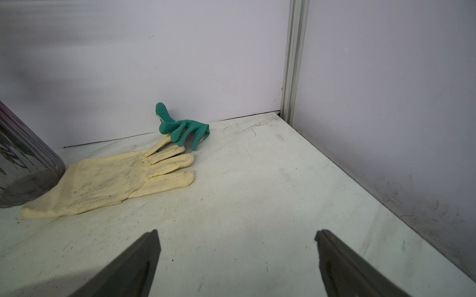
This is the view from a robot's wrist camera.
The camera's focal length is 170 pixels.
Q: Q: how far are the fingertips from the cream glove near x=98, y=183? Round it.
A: My estimate: 32 cm.
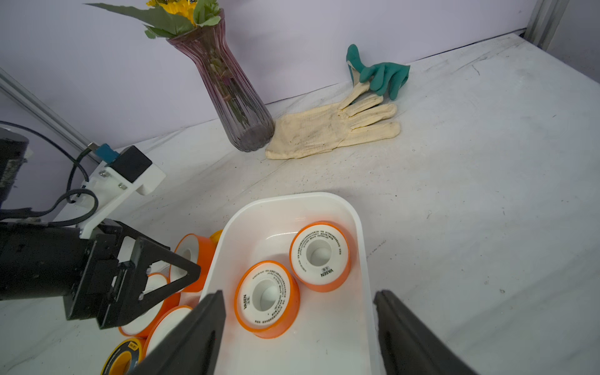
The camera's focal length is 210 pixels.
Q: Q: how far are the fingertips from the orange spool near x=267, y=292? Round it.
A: My estimate: 17 cm.
